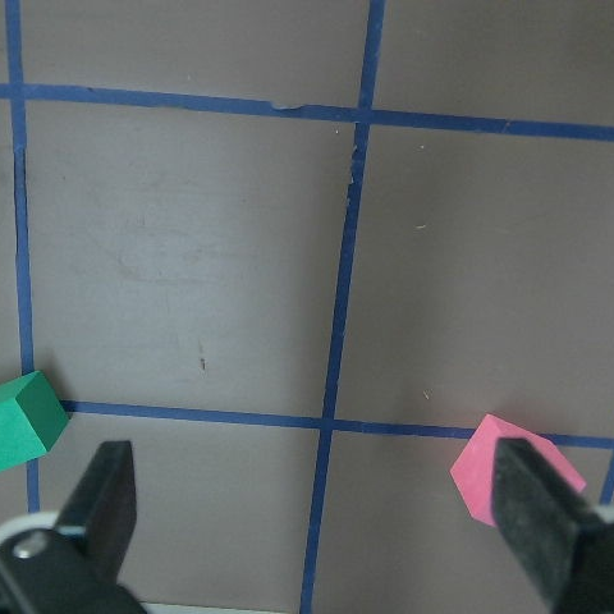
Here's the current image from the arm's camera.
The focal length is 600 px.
**Question:** To center the pink cube at pixel column 471, row 472 on the gripper's axis, what sideways and vertical motion is required? No need to be exact.
**Answer:** right: 5 inches, down: 6 inches

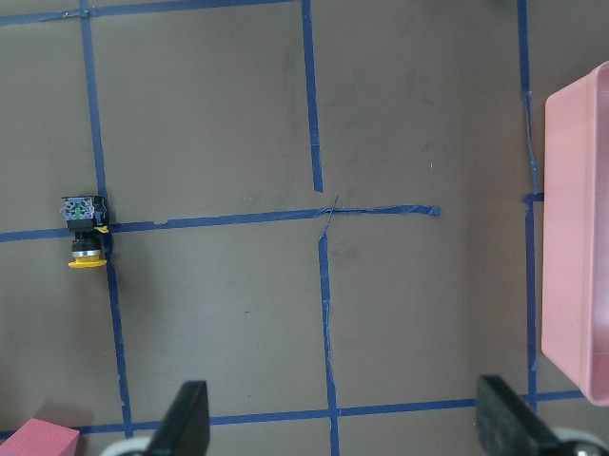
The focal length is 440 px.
**Question:** To center the pink tray at pixel column 576, row 208 on the gripper's axis, what sideways and vertical motion is required? No need to be exact.
**Answer:** right: 10 inches, up: 2 inches

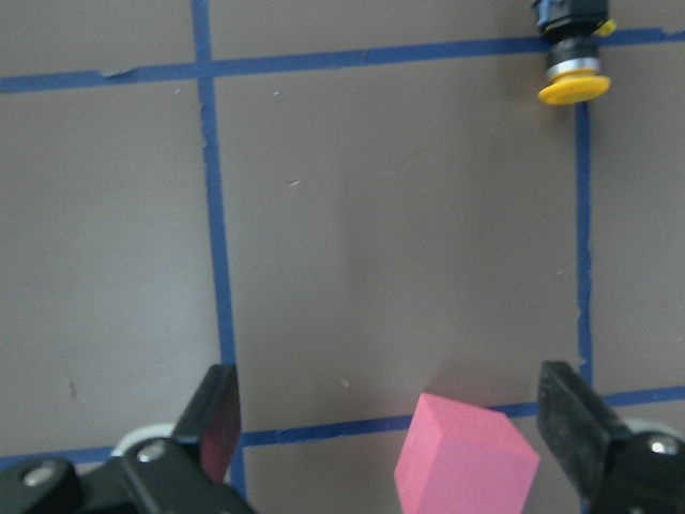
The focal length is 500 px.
**Question:** To center the pink cube at pixel column 465, row 463 on the gripper's axis, what sideways and vertical motion is required? No need to be exact.
**Answer:** right: 2 inches, down: 4 inches

